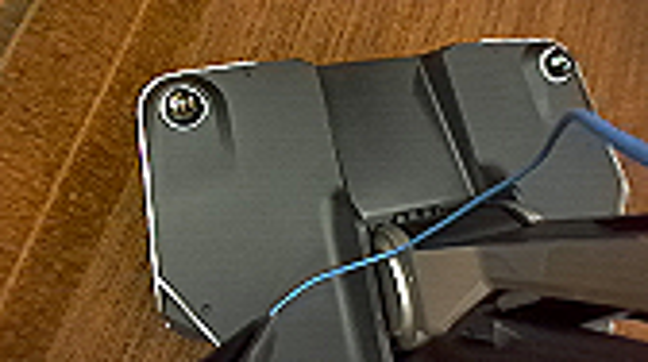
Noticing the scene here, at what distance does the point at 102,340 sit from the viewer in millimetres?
617

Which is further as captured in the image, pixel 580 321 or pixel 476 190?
pixel 476 190

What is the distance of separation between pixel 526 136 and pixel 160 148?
0.491m

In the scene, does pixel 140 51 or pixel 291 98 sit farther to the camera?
pixel 140 51

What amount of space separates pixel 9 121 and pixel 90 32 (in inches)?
8.56

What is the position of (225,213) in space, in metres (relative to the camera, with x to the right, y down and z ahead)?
(-0.113, 0.038, 0.403)

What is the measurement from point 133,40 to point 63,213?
1.164 ft

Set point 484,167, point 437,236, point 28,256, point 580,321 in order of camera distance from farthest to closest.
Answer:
1. point 28,256
2. point 484,167
3. point 437,236
4. point 580,321

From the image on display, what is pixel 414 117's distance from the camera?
51.0 cm

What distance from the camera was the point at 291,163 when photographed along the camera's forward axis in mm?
428

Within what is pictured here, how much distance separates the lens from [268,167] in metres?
0.423

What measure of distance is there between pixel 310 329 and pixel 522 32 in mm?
892

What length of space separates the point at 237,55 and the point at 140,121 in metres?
0.391

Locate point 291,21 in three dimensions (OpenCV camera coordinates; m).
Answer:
(-0.070, -0.348, 0.757)

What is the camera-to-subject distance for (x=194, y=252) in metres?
0.389

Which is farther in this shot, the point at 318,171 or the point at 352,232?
the point at 318,171

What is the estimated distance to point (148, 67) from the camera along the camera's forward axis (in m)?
0.692

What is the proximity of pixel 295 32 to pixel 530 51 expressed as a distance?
466mm

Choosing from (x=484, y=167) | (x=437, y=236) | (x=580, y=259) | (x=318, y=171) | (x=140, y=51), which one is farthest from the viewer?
(x=140, y=51)

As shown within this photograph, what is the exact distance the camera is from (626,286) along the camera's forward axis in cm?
16.6

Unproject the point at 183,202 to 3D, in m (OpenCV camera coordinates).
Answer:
(-0.160, 0.024, 0.399)

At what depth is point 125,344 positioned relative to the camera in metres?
0.622

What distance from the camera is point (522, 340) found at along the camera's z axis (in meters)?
0.206
